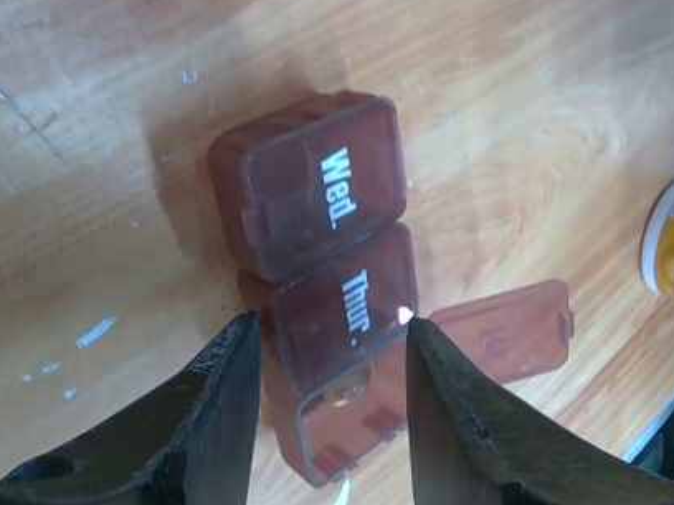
Distance of pixel x=590, y=367 from the lens (meters)? Number only.
0.293

Please tell me whether pixel x=648, y=454 or pixel x=501, y=33 is farther from the camera.
pixel x=648, y=454

How far is pixel x=215, y=83 to pixel x=590, y=367 (meters)? Number only.
0.213

